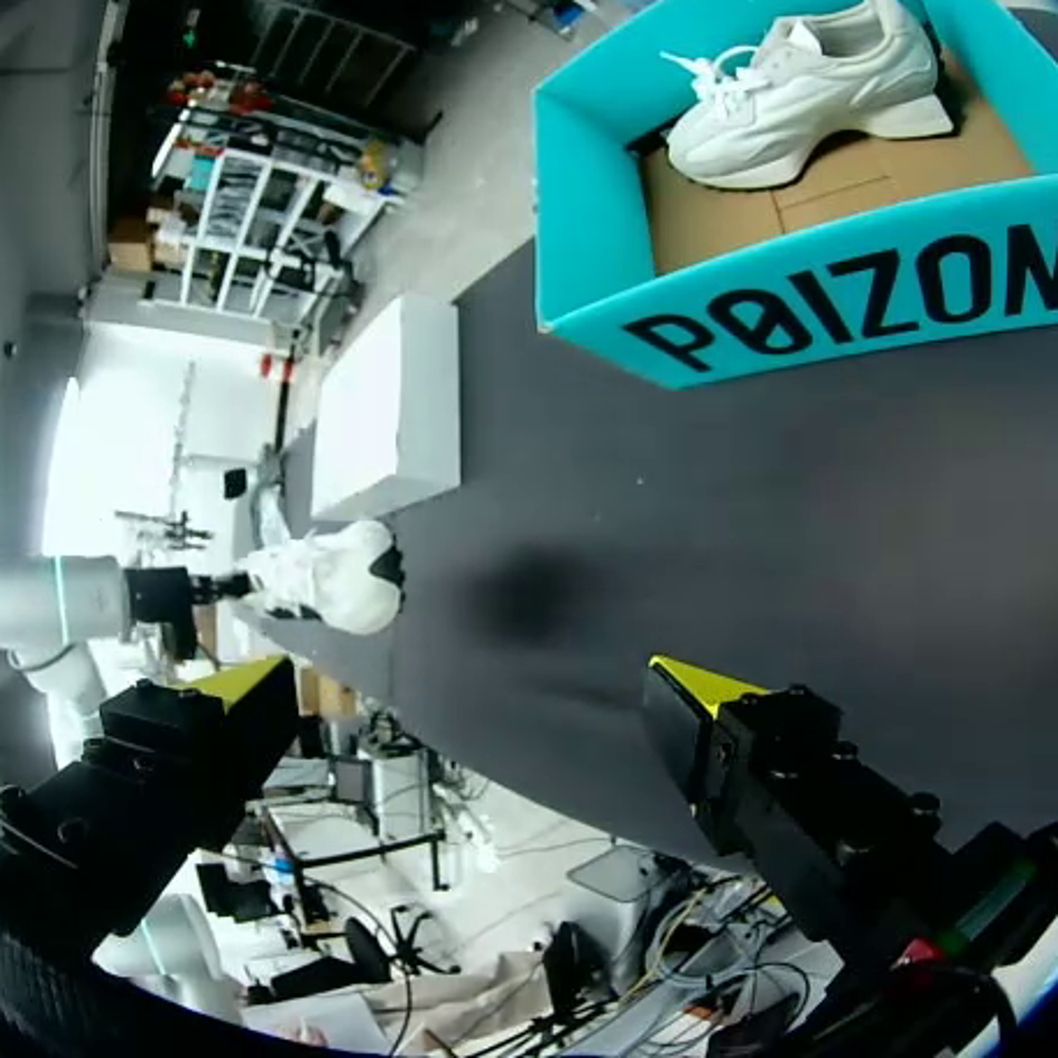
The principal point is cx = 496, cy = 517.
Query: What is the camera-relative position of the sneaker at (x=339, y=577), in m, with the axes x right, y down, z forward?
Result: (-0.119, 0.075, 0.418)
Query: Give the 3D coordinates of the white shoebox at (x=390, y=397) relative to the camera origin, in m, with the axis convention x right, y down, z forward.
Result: (-0.115, -0.132, 0.662)
